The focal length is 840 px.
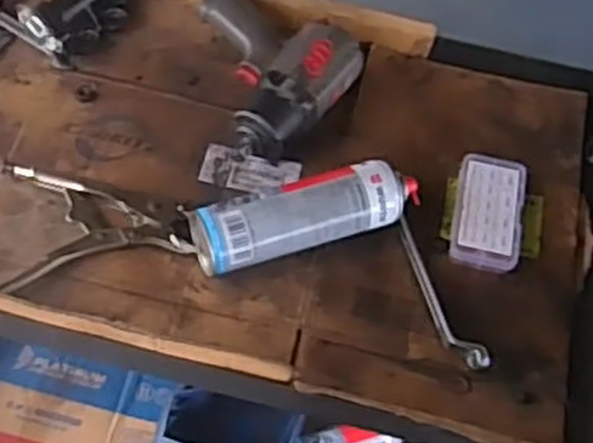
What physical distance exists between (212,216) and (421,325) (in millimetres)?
223

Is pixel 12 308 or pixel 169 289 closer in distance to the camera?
pixel 12 308

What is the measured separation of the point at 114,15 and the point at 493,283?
1.647ft

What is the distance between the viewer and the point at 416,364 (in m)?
0.782

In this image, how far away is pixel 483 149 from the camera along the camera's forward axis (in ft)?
2.999

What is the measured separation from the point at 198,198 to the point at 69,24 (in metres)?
0.247

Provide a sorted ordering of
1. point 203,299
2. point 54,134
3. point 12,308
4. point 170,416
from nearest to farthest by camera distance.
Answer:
point 12,308, point 203,299, point 54,134, point 170,416

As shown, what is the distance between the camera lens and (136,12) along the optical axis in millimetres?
966

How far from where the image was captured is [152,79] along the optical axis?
92.7cm

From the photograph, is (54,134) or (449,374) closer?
(449,374)

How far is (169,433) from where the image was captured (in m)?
1.427

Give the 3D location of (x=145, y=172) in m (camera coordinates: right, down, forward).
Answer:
(-0.155, -0.050, 0.859)

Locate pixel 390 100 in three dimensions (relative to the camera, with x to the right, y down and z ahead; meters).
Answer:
(0.101, -0.131, 0.945)

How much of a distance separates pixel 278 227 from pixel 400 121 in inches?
8.92

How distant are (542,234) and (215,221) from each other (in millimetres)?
340

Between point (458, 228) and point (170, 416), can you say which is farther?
point (170, 416)

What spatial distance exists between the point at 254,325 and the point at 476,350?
205mm

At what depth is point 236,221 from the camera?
0.764m

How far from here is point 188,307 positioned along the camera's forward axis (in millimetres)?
779

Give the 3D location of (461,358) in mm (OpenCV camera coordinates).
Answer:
(153, 128, 789)

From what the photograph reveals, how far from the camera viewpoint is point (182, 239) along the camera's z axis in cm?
81.0

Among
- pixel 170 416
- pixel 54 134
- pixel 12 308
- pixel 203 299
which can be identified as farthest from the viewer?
pixel 170 416

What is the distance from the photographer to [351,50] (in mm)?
902
